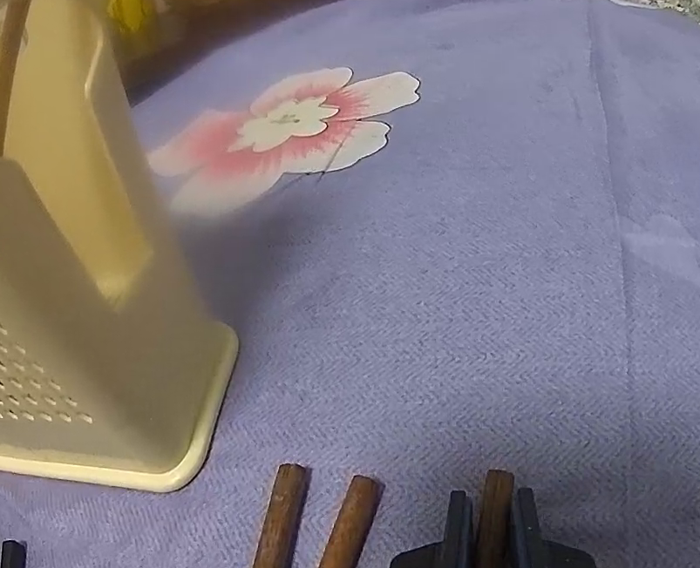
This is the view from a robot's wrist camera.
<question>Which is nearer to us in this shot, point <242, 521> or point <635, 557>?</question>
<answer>The closer one is point <635, 557>.</answer>
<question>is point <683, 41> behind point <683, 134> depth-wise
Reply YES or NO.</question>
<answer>YES</answer>
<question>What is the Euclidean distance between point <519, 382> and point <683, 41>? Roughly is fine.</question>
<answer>Around 304 mm.</answer>
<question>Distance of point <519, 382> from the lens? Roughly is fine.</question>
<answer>The camera is 142 mm from point <519, 382>.</answer>
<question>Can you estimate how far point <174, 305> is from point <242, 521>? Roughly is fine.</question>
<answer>They're about 62 mm apart.</answer>
